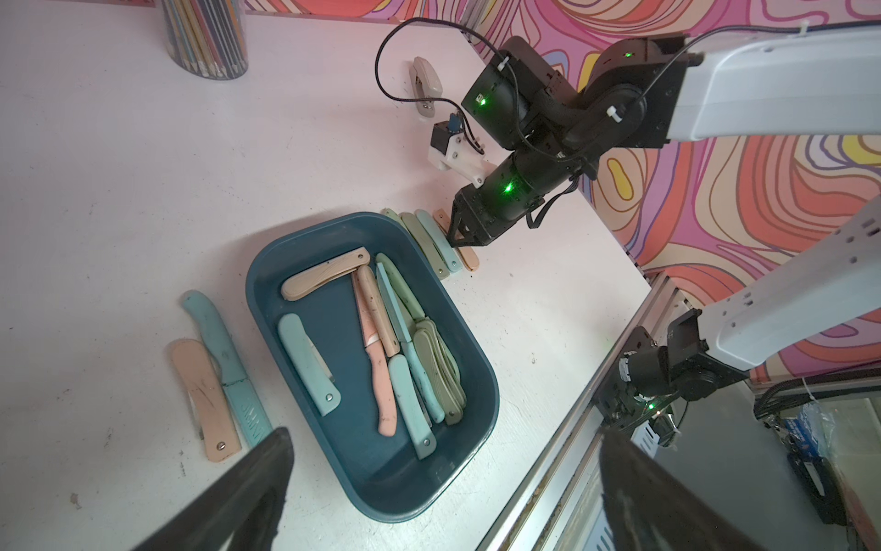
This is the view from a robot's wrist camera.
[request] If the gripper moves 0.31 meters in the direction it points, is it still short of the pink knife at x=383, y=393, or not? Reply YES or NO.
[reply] NO
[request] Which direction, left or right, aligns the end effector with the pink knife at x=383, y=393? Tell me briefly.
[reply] It's left for the pink knife at x=383, y=393.
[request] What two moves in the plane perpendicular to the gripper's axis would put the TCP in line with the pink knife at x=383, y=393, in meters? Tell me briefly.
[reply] Go 0.056 meters to the left and 0.150 meters down.
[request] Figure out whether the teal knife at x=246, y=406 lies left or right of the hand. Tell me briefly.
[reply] For the teal knife at x=246, y=406, it's left.
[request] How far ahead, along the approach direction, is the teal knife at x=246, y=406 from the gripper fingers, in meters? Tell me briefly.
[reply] Still 0.118 meters.
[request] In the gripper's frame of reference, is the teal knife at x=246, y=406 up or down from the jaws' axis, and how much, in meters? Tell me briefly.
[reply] Go 0.121 meters down.
